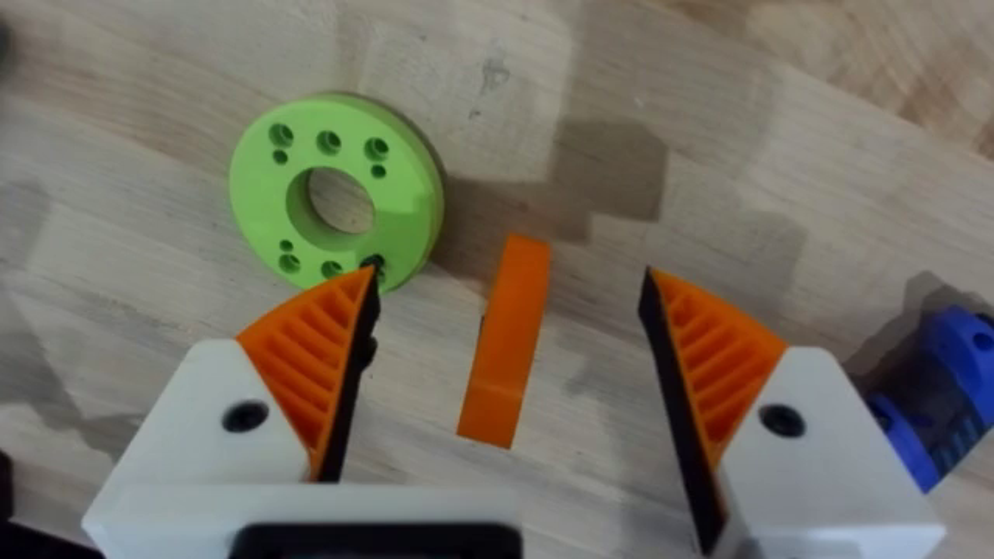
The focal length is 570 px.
Input: how wide is the small orange block at column 516, row 308, more than 9.2 millimetres? (Y/N)
Output: Y
Input: What depth does the camera see the lime-green disc at column 336, row 132 at (millimeters)? Use a full sentence.
Output: Relative to the camera, the lime-green disc at column 336, row 132 sits at a depth of 219 millimetres.
Input: Can you tell how far the small orange block at column 516, row 308 is from the camera (millimeters)? Use a full sentence.
Output: The small orange block at column 516, row 308 appears at a camera distance of 207 millimetres.
